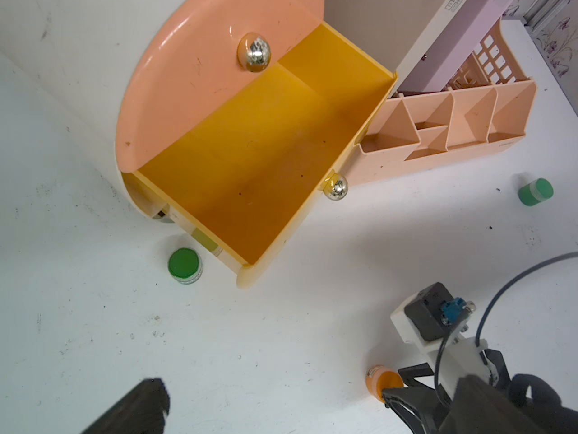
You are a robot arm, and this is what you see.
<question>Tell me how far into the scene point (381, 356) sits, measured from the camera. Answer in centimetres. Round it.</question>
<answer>about 36 centimetres</answer>
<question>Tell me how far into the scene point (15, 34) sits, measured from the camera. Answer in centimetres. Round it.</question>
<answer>about 19 centimetres</answer>
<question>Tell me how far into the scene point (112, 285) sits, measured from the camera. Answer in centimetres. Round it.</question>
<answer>about 34 centimetres</answer>
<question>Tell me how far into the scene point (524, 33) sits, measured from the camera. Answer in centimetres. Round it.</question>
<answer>about 64 centimetres</answer>
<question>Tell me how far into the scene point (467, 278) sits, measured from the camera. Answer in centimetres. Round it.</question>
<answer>about 41 centimetres</answer>
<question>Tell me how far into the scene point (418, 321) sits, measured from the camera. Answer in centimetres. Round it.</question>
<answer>about 23 centimetres</answer>
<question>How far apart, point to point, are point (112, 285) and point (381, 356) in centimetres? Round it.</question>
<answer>about 32 centimetres</answer>
